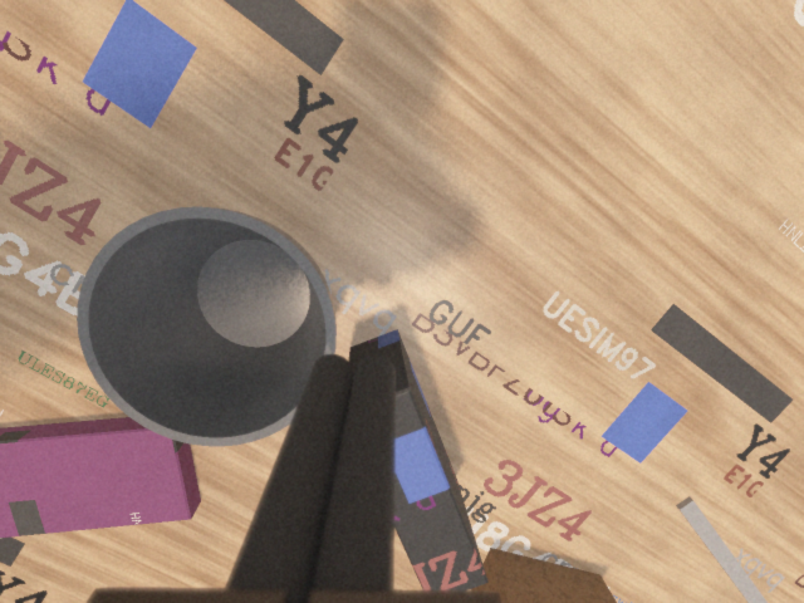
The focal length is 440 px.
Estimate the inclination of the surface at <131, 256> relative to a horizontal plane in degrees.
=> about 83°
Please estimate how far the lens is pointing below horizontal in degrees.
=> about 75°
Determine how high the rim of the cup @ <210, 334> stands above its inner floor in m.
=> about 0.054 m
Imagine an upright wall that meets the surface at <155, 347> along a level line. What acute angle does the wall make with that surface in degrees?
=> about 13°
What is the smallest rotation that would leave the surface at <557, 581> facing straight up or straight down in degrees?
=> about 90°
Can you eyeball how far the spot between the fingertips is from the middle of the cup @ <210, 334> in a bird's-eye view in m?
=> about 0.046 m
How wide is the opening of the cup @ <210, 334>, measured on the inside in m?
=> about 0.071 m
